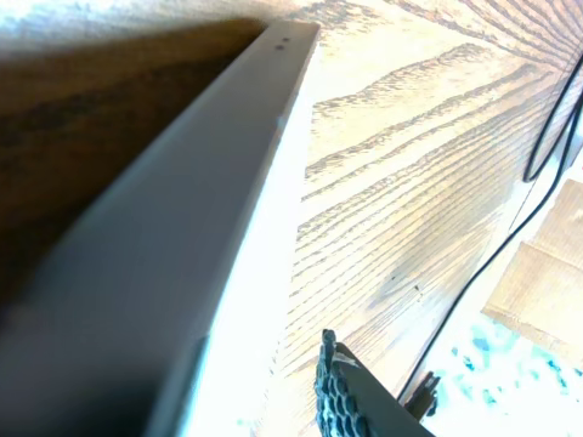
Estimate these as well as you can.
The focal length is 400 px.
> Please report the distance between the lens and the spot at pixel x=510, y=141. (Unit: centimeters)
27.4
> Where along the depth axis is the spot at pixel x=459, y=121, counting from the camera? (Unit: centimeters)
16.9
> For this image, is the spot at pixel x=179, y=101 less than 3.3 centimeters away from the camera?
no
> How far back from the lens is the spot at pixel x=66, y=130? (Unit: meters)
0.048
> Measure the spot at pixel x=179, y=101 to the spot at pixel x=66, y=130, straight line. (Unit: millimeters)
17
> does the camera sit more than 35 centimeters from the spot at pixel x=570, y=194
yes
